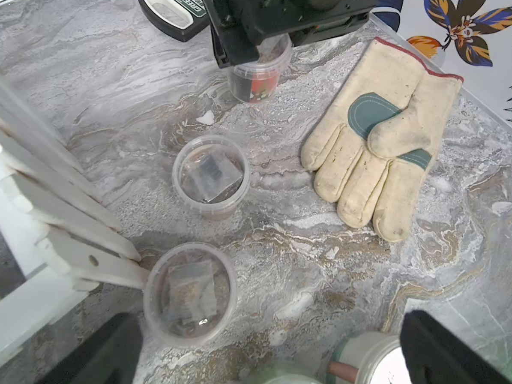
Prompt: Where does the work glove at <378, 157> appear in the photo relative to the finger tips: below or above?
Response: The work glove at <378, 157> appears above the finger tips in the photo.

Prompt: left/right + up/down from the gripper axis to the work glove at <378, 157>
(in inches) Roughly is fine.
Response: Shift 5 in right and 2 in down.

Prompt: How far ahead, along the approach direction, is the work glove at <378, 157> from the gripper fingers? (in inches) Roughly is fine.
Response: About 9 in, forward only.

